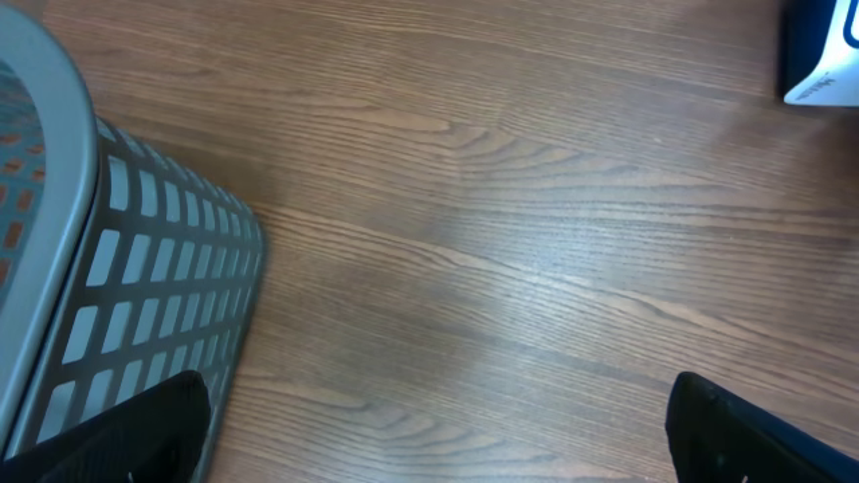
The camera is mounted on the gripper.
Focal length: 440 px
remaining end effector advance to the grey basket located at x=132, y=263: 0.122 m.
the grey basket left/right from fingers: Left by 0.152 m.
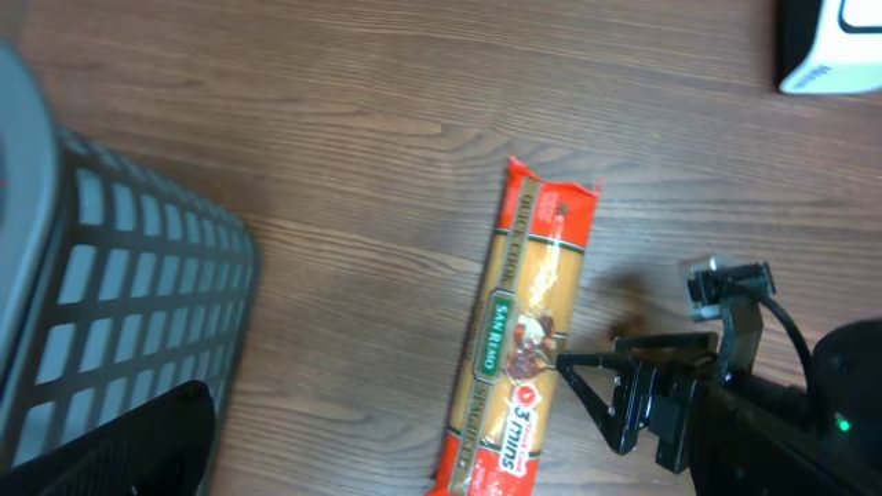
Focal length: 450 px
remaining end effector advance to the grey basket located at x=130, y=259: 0.137 m.
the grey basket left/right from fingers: Left by 0.165 m.
